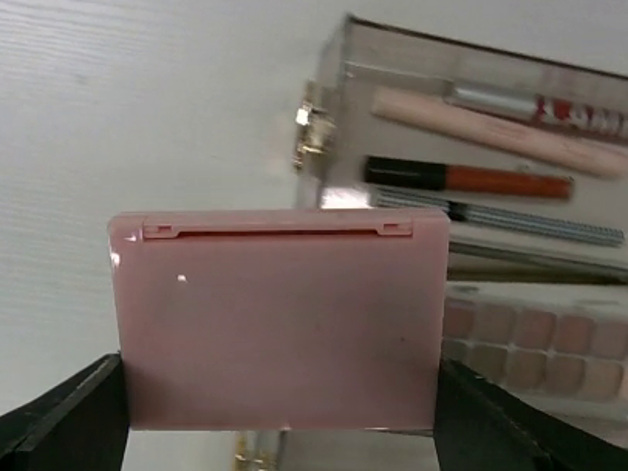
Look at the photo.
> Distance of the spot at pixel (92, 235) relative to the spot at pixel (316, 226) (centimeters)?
18.0
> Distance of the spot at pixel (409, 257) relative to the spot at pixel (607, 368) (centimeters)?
22.0
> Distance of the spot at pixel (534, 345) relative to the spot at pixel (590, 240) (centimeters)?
6.1
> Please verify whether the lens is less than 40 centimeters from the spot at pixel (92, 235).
Yes
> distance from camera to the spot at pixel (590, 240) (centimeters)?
31.3
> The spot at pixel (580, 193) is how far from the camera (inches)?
12.4
